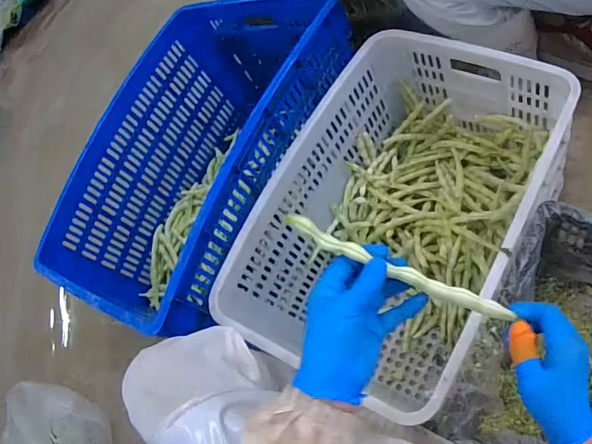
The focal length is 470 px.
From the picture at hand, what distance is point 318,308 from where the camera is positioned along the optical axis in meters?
0.39

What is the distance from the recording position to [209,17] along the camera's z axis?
0.99 m

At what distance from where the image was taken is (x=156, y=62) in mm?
994

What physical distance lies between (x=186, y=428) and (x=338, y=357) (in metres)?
0.22

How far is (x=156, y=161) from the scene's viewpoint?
106.3 cm

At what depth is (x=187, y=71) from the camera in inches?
42.58

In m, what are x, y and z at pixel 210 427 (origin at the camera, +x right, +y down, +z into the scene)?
(-0.103, 0.207, 0.459)

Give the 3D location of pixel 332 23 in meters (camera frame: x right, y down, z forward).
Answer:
(0.040, -0.351, 0.776)

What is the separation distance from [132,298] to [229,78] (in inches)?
22.24

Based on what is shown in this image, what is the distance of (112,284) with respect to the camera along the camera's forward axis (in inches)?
38.61

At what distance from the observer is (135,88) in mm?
969

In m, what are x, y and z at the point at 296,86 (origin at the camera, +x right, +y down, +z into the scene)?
(-0.010, -0.228, 0.772)

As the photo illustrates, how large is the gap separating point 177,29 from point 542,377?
101.1 cm

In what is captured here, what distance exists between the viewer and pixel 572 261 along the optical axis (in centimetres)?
66.0

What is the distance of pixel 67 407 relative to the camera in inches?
45.03
